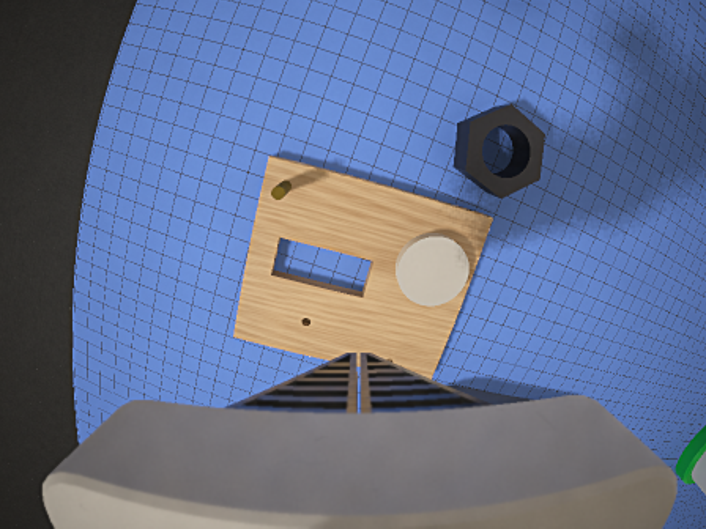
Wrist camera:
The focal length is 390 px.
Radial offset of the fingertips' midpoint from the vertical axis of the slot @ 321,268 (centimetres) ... 1.7 centimeters
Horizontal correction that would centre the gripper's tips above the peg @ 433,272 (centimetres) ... 4.0 centimeters
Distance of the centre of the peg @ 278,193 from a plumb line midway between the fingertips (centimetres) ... 5.7 centimeters
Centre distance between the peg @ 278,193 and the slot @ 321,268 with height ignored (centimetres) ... 4.4 centimeters
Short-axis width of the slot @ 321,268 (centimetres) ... 2.0 centimeters
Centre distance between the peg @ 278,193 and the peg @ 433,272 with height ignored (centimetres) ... 8.1 centimeters
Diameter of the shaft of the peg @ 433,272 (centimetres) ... 3.6 centimeters
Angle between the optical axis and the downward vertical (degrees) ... 19°
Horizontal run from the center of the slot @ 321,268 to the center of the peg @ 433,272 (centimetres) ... 5.4 centimeters
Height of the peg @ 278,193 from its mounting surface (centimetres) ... 2.3 centimeters
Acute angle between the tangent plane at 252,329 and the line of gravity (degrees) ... 90°
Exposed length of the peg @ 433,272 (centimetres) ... 0.7 centimeters
